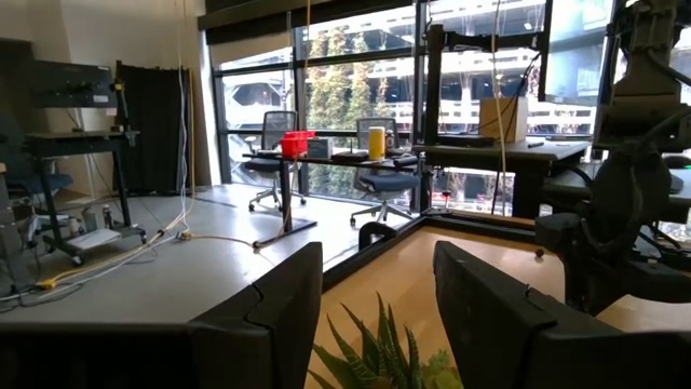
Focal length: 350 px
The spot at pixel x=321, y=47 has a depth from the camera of 355 centimetres.
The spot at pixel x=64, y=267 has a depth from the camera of 238 centimetres.
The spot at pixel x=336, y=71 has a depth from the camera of 351 centimetres.
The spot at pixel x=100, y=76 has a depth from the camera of 265 centimetres.
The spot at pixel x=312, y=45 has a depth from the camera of 359 centimetres.
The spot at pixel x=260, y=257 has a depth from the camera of 252 centimetres.
